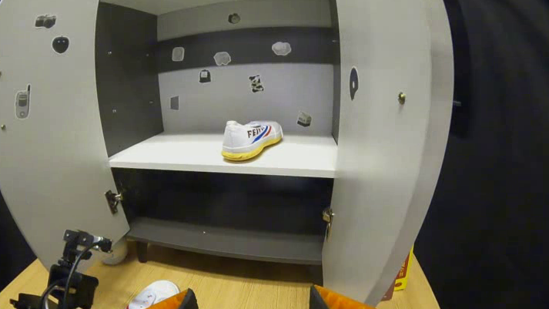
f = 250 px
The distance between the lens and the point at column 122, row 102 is 50.2 cm.
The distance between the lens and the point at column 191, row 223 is 59.1 cm.
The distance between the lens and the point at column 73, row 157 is 35.5 cm.
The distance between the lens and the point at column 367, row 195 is 21.8 cm.
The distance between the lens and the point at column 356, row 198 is 25.8 cm.
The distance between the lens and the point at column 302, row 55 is 60.9 cm.
